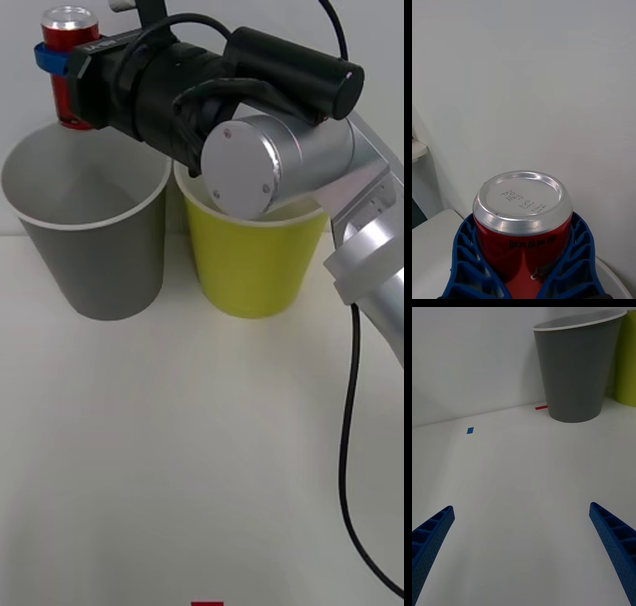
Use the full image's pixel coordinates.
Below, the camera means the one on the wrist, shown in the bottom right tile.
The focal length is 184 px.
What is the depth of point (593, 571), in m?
0.236
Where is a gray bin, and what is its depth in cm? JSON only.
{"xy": [575, 373], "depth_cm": 41.1}
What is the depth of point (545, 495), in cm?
33.7
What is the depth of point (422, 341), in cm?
49.7
